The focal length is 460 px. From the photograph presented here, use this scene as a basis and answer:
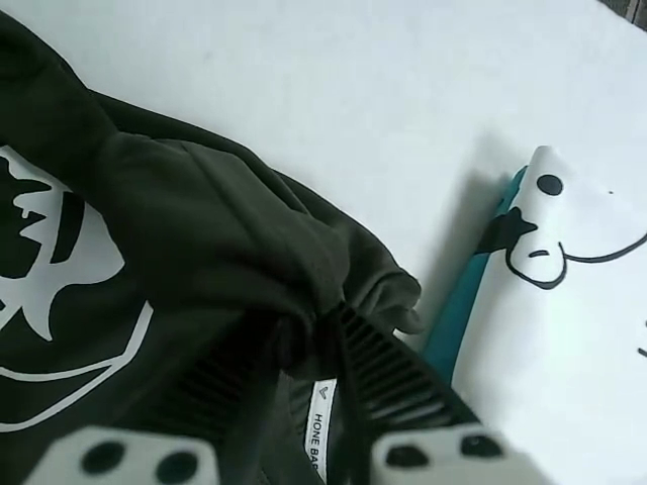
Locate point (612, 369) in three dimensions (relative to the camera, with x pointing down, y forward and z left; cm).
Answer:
(5.6, 19.4, -12.4)

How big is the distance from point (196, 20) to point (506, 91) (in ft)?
0.54

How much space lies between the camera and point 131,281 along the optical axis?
0.582 ft

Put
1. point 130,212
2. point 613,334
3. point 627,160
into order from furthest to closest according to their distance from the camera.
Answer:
point 627,160 > point 613,334 > point 130,212

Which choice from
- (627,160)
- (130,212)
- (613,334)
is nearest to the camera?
(130,212)

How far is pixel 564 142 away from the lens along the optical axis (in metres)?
0.25

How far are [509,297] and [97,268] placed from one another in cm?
16.7

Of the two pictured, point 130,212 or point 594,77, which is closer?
point 130,212

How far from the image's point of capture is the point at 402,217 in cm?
22.8

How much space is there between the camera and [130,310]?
17.6cm

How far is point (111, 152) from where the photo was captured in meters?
0.17

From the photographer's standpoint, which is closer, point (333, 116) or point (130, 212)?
point (130, 212)

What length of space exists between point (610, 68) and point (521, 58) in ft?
0.19

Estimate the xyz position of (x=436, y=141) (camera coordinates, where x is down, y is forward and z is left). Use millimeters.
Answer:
(-49, 237, -61)

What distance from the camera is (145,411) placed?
0.08 metres

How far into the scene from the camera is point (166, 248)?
154 millimetres

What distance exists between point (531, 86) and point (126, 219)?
0.716 ft

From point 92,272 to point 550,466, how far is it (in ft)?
0.63

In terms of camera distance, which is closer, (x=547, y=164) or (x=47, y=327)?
(x=47, y=327)

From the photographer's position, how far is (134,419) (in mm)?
79

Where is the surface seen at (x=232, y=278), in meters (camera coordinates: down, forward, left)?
(0.013, 0.143, 0.027)

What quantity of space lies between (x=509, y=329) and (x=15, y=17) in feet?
0.82

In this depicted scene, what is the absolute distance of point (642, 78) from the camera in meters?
0.27
